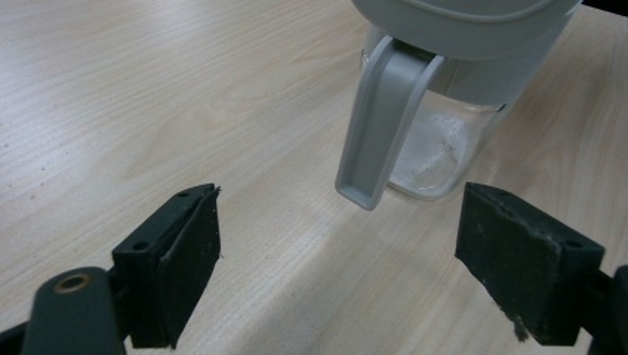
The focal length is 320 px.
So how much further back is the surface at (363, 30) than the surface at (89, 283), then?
0.255 m
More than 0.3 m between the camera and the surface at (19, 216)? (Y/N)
N
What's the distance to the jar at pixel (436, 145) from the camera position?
0.216 m
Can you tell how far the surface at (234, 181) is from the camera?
0.185 m
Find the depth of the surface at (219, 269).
0.151 m
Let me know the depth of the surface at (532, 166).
0.210 m
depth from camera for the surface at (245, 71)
0.256 m
